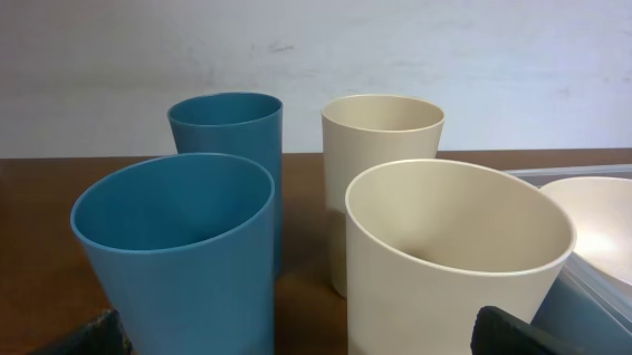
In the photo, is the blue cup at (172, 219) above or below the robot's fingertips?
above
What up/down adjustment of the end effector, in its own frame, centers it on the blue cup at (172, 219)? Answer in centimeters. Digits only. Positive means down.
3.0
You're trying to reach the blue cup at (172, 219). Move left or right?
left
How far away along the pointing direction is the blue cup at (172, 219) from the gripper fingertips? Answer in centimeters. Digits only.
11.1
